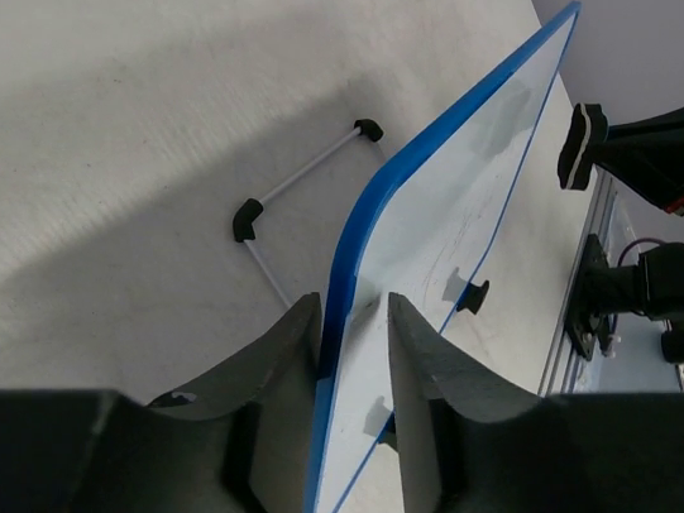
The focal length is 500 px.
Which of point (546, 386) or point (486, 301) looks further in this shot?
point (546, 386)

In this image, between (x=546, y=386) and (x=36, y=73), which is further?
(x=546, y=386)

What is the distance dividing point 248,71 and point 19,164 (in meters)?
0.14

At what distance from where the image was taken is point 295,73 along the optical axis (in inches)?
12.75

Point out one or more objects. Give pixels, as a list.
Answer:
- wire stand [311, 164]

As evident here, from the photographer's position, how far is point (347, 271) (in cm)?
11.7

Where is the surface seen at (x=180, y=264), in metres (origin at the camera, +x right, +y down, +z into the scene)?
(-0.080, 0.004, 0.249)

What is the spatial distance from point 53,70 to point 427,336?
20.8cm

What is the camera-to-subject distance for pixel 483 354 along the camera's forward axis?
0.45 m

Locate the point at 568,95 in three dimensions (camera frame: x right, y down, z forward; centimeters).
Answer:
(38.3, -27.3, 81.7)

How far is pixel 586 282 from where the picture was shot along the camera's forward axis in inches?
25.30

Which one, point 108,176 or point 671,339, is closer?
point 108,176

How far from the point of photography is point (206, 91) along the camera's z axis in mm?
273

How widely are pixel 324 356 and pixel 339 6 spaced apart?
0.32m

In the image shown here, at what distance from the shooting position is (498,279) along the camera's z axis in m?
0.49

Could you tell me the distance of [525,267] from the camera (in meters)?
0.54

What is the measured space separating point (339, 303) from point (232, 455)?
0.195 feet

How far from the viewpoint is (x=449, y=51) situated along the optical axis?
488 millimetres
